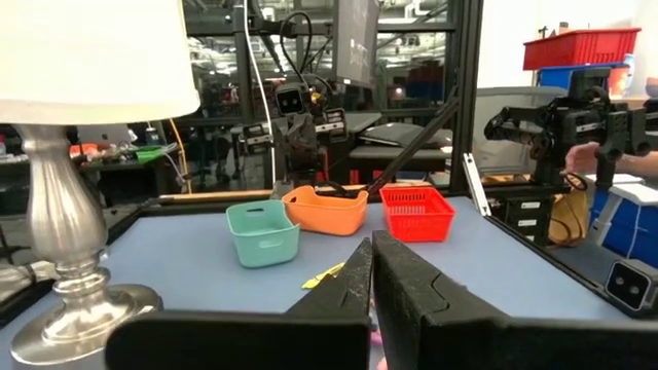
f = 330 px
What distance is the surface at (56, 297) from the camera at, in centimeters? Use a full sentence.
From the viewpoint of this photo, the surface at (56, 297) is 43.6 cm away.
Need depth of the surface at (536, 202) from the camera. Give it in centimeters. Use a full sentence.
From where the picture was taken, the surface at (536, 202) is about 78.4 cm away.
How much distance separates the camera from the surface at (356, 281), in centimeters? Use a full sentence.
Relative to the camera, the surface at (356, 281) sits at a depth of 6.9 cm.
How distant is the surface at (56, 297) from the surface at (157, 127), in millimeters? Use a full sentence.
The segment joining the surface at (157, 127) and the surface at (56, 297) has a length of 2214 mm.
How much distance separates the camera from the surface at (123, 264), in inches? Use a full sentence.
Seen from the camera, the surface at (123, 264) lies at a depth of 20.5 in.
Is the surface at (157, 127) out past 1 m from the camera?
Yes.
